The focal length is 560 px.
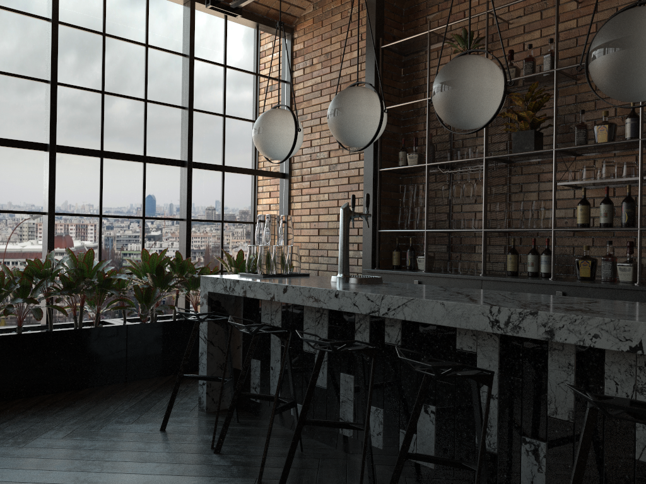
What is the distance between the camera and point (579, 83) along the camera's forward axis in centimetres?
423

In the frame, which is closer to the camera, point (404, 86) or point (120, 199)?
point (120, 199)

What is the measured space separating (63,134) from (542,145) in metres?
3.84

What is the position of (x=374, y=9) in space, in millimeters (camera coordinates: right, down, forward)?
(482, -2177, 5240)

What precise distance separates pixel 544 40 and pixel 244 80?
2935mm

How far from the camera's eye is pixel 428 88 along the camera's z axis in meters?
4.82

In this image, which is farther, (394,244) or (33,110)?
(394,244)

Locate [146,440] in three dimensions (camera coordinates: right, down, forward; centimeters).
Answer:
(-99, 112, 314)

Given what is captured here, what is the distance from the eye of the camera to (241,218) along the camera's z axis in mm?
5829

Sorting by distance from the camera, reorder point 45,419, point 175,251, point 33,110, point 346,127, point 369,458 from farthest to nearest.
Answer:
point 175,251 → point 33,110 → point 45,419 → point 346,127 → point 369,458

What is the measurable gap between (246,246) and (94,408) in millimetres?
2503

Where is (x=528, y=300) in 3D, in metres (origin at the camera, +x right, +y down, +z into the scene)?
(0.88, 0.25, 2.39)

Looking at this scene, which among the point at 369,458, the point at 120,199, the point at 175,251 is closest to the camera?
the point at 369,458

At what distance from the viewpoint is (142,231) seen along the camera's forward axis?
16.7 ft

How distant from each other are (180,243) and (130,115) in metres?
1.26

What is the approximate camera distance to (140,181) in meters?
5.10

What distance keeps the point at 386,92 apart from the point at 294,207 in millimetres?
1586

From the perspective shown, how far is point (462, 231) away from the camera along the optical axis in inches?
179

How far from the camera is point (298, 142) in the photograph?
143 inches

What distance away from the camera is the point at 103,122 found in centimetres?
485

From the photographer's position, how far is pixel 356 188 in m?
5.40

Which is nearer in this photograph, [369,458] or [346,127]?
[369,458]

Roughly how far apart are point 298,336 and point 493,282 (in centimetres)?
170
